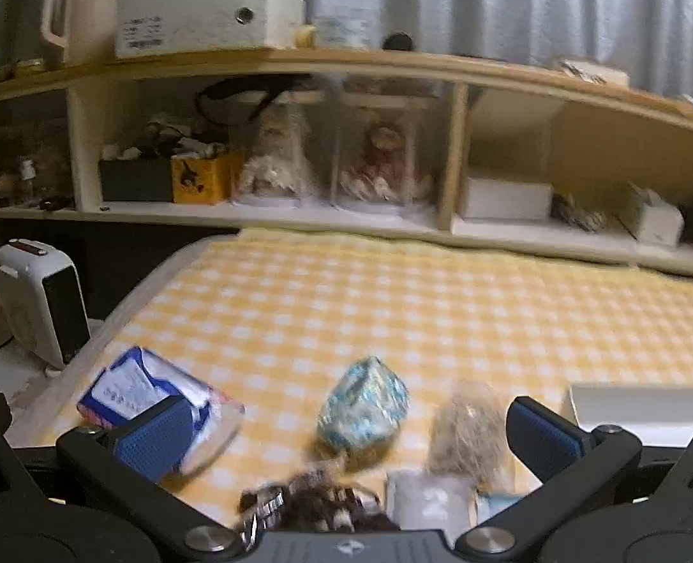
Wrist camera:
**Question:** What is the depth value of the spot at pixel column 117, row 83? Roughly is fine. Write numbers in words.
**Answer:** Thirty-three inches

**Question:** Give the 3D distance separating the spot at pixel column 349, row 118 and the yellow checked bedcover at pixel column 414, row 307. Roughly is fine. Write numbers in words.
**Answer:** Sixteen inches

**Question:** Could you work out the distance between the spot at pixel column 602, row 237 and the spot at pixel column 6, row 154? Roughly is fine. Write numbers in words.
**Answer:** Fifty-eight inches

